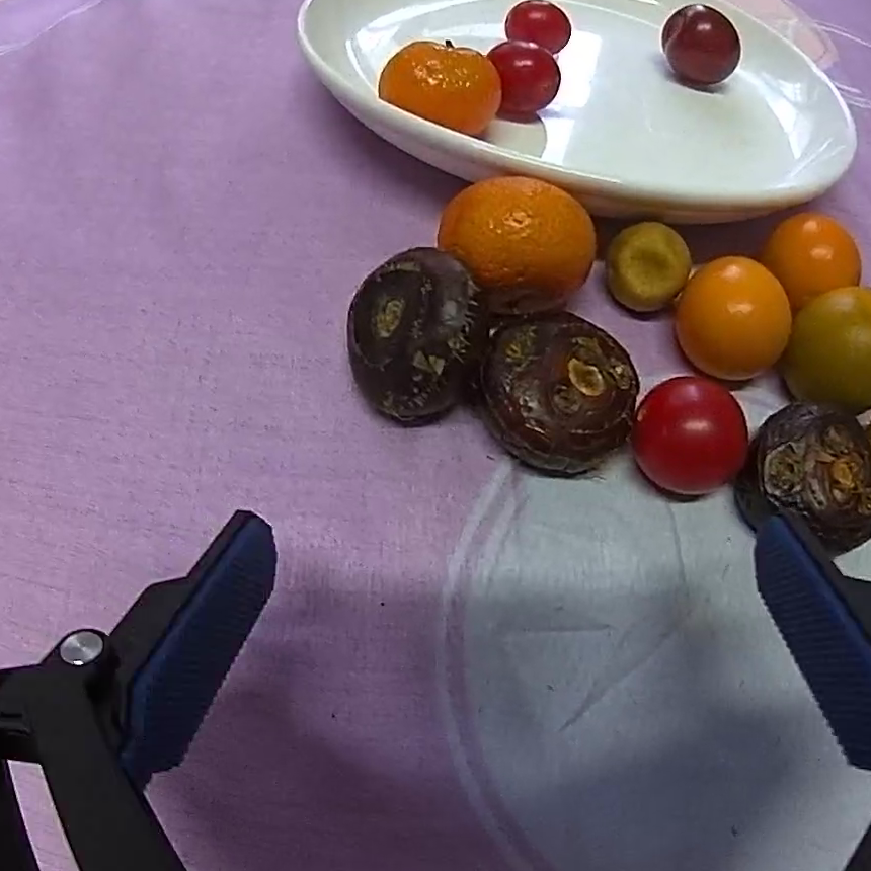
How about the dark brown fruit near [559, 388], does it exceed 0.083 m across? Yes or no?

no

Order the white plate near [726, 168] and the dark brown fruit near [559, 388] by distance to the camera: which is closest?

dark brown fruit

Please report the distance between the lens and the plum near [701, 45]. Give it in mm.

264

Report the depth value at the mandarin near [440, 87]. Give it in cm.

19.3

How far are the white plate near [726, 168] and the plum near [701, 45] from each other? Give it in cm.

7.4

